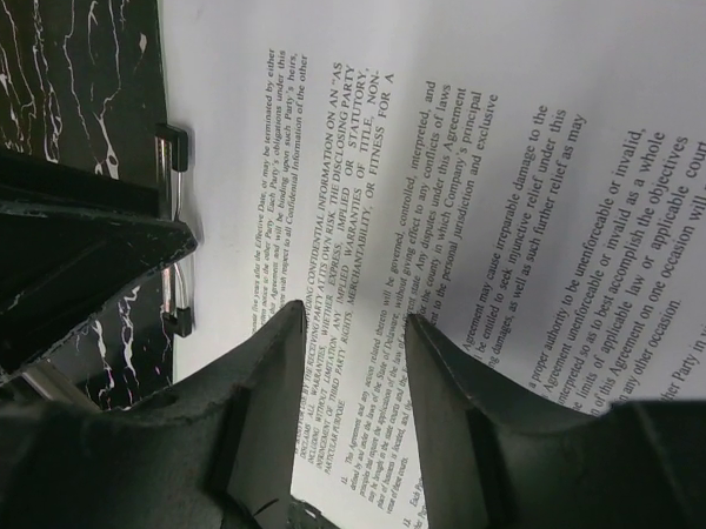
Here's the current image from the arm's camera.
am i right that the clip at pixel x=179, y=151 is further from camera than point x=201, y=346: No
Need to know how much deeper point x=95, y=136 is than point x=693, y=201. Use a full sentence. The front-to-back separation from point x=693, y=201 back to point x=95, y=136 is 5.4 inches.
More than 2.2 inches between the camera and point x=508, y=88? Yes
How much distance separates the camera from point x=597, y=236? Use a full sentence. The image puts point x=597, y=236 at a depth of 4.4 inches.
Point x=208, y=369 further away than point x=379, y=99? No
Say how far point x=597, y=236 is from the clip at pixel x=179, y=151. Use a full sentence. A straight line from point x=597, y=236 to the clip at pixel x=179, y=151 would be 5.8 inches long.
